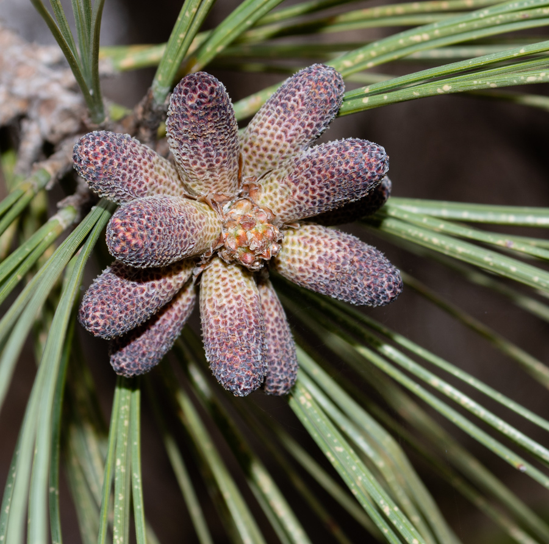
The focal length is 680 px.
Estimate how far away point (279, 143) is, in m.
0.097
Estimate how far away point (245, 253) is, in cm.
9.9
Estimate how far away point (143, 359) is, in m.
0.100
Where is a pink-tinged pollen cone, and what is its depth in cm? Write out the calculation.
Location: (233, 327)
Opposite edges: (219, 258), (244, 395)
Size in pixels = √((244 - 219)² + (395 - 258)²) = 139 px
Physical size ≈ 2.0 cm
Depth = focal length × physical size / size in pixels = 680 × 2.0 / 139 = 9.8 cm
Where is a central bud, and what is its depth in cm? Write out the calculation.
Location: (249, 234)
Opposite edges: (240, 198), (257, 269)
Size in pixels = √((257 - 240)² + (269 - 198)²) = 73 px
Physical size ≈ 1.1 cm
Depth = focal length × physical size / size in pixels = 680 × 1.1 / 73 = 10.2 cm
